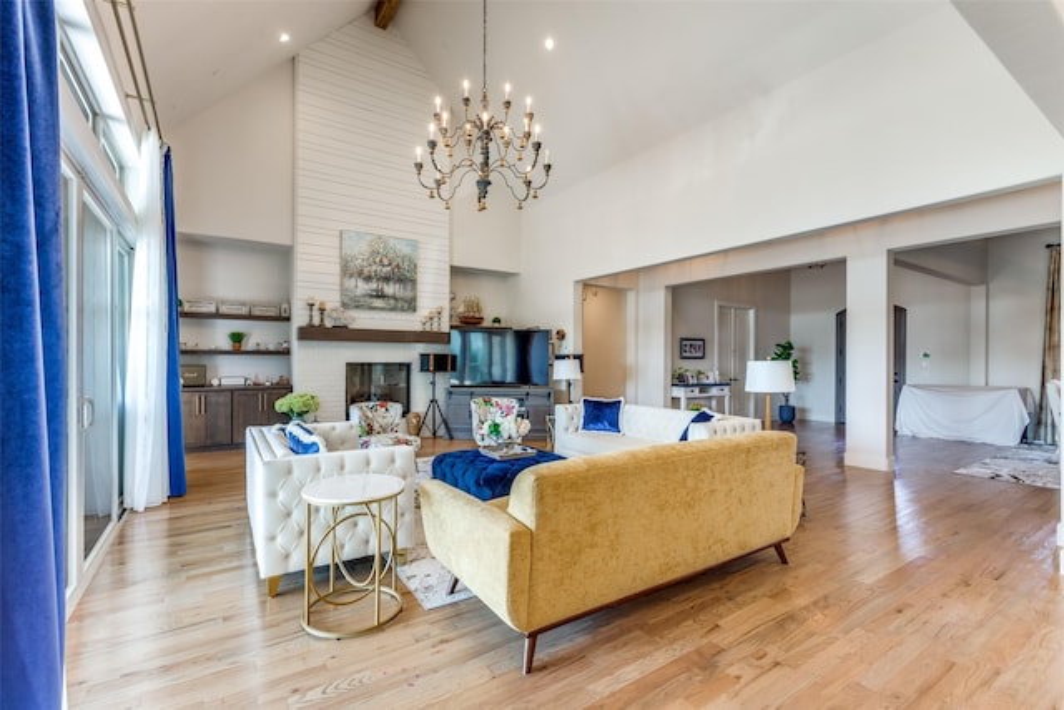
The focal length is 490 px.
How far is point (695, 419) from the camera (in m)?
4.531
